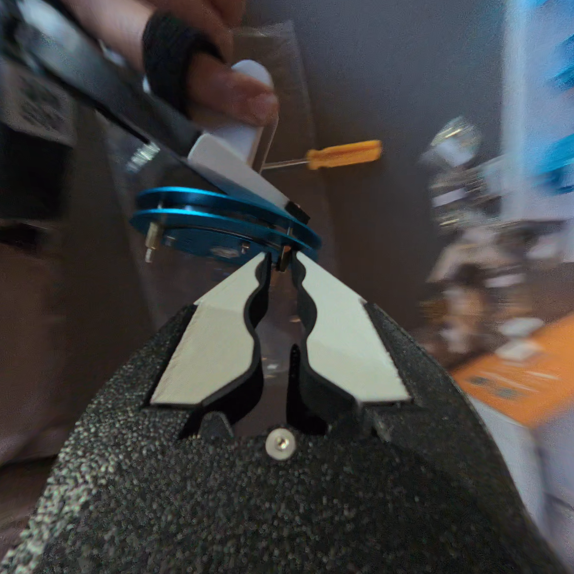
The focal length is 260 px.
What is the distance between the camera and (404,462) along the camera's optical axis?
0.05 meters

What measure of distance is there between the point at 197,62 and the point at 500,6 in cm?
35.5

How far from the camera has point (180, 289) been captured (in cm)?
22.5

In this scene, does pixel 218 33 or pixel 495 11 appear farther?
pixel 495 11

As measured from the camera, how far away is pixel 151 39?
0.10 m

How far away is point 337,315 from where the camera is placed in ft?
0.29

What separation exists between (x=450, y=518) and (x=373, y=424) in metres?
0.02

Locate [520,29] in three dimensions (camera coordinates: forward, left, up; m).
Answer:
(0.264, -0.243, 0.268)

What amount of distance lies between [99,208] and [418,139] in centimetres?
30.1

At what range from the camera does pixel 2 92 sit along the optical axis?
0.12m

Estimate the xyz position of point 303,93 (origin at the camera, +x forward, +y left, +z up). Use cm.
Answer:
(23.1, -1.5, 17.7)

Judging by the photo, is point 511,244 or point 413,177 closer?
point 413,177

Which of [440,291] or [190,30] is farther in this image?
[440,291]

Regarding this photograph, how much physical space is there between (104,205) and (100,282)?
0.06 m

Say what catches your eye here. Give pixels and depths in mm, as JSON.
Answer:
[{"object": "orange box", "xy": [509, 371], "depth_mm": 263}]

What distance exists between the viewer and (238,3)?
0.12 m

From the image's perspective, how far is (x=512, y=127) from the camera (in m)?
0.27

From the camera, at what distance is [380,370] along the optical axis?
71 mm
